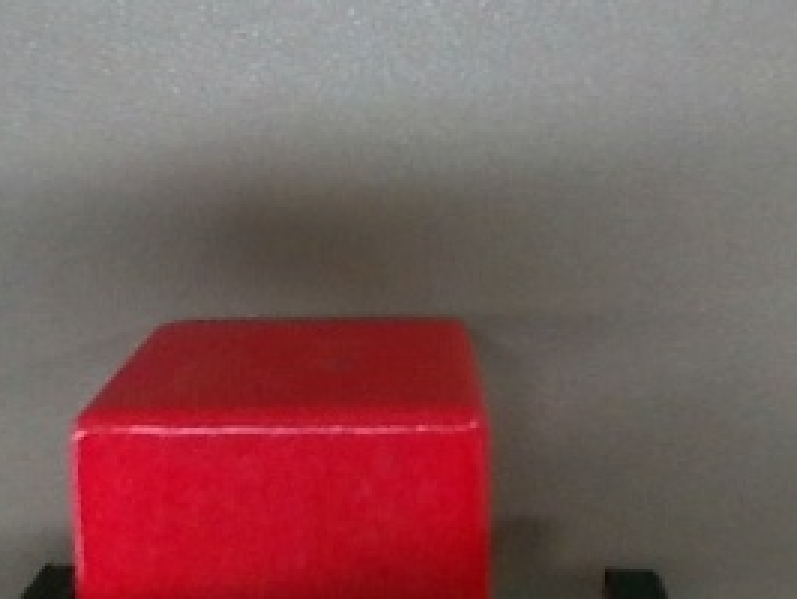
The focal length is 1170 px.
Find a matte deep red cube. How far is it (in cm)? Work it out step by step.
Pixel: (277, 474)
Endpoints: (76, 563), (486, 551)
Size in pixels = sqrt((486 - 76)**2 + (563 - 551)**2) = 410 px
Physical size ~ 4.7 cm
Distance from the camera = focal length * physical size / size in pixels = 1170 * 4.7 / 410 = 13.4 cm
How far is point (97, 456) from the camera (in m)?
0.131
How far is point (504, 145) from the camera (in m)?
0.176
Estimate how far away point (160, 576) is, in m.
0.132
